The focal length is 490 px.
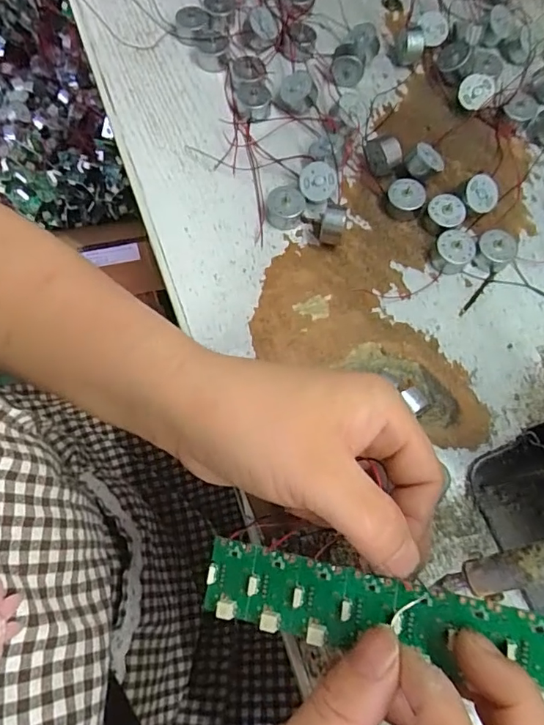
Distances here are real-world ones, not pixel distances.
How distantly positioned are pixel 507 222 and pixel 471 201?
3.2cm

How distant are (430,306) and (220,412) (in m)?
0.17

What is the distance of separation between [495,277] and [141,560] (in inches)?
11.80

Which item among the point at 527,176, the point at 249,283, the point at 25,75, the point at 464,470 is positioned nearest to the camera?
the point at 464,470

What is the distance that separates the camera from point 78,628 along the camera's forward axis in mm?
210

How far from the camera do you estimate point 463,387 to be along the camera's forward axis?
10.95 inches

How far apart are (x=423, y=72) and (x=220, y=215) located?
19.3cm

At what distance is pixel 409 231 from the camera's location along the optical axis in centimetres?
31.1

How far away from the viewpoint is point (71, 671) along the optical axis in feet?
0.67

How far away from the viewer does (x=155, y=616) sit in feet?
1.10

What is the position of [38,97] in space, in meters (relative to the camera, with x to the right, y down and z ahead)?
(-0.279, -0.316, 0.580)

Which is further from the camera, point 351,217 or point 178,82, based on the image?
point 178,82

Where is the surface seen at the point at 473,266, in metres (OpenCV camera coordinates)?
(0.125, -0.060, 0.301)

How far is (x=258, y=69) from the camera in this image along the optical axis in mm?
334

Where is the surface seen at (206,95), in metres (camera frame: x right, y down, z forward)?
(-0.046, -0.189, 0.344)

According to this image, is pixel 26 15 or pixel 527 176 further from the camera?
pixel 26 15

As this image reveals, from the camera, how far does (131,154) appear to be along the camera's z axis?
1.068 ft

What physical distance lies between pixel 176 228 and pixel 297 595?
8.75 inches

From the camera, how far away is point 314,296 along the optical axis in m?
0.29

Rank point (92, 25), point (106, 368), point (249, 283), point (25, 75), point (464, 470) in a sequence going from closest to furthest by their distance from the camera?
point (106, 368)
point (464, 470)
point (249, 283)
point (92, 25)
point (25, 75)

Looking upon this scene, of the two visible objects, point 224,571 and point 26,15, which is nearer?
point 224,571

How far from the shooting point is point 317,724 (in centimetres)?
15.8

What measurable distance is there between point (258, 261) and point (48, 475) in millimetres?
167
